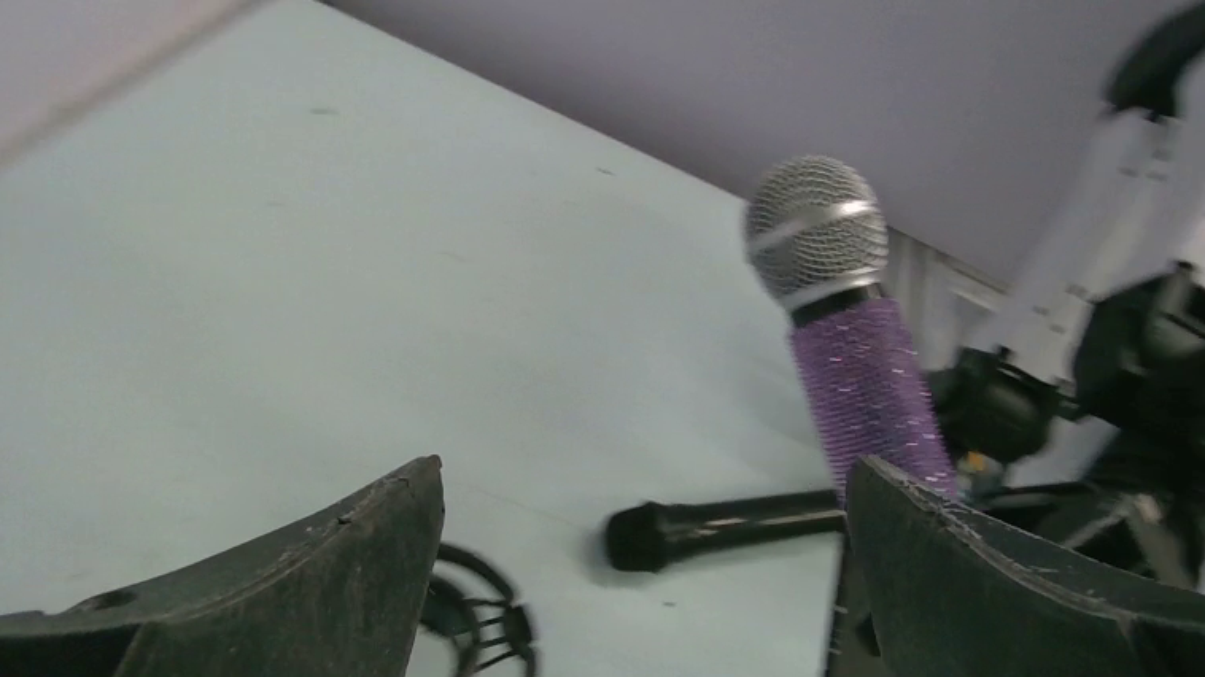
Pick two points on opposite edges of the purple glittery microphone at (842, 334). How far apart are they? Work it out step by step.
Real span ~ 4.0 cm
Edge pixels: (792, 348), (901, 318)
Span in the image = sqrt((901 - 792)**2 + (348 - 318)**2) = 113 px
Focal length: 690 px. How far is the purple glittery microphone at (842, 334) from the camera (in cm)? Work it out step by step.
Distance = focal length * real span / span in the image = 690 * 4.0 / 113 = 24.4 cm
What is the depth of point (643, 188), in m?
0.71
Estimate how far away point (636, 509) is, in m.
0.47
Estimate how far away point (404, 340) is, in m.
0.53
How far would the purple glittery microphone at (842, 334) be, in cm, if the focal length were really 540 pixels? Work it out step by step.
Distance = focal length * real span / span in the image = 540 * 4.0 / 113 = 19.1 cm
